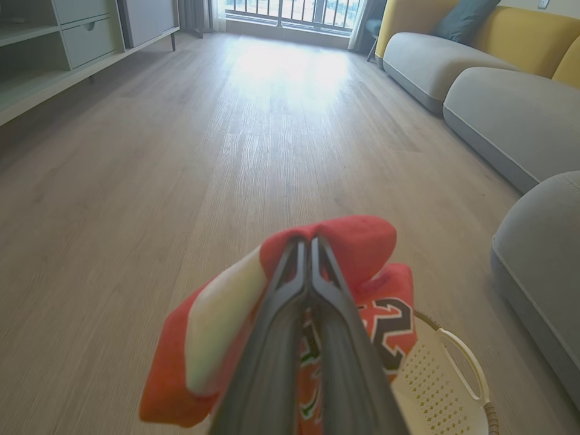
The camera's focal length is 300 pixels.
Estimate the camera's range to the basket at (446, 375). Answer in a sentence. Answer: Seen from the camera, the basket at (446, 375) lies at a depth of 17.6 inches.
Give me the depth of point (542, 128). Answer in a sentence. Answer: Point (542, 128) has a depth from the camera of 38.2 inches.
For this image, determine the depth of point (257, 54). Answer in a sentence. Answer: Point (257, 54) is at a depth of 97.7 inches.
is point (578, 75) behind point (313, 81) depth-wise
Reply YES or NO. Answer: NO
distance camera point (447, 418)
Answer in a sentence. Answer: In camera coordinates, point (447, 418) has a depth of 17.3 inches.
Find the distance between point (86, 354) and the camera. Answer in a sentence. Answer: The camera is separated from point (86, 354) by 22.0 inches.
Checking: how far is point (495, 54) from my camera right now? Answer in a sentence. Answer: In camera coordinates, point (495, 54) has a depth of 73.8 inches.
